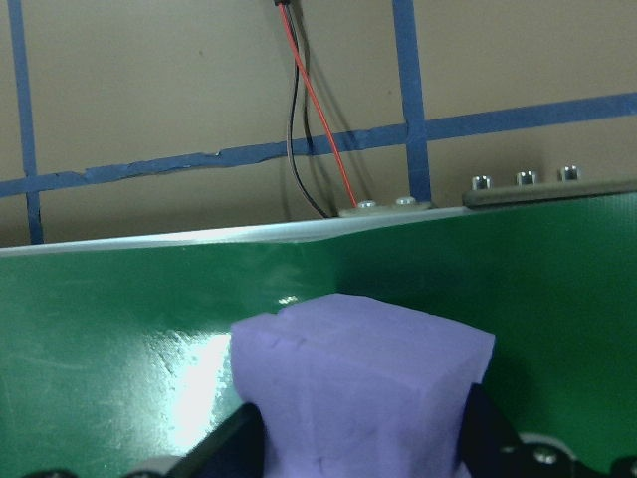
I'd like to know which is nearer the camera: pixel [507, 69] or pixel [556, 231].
Pixel [556, 231]
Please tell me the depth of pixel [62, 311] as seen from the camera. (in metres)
About 0.195 m
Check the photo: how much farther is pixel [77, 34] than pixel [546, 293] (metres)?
About 0.123 m
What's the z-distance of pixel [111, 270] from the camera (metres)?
About 0.187 m
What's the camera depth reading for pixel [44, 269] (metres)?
About 0.195 m
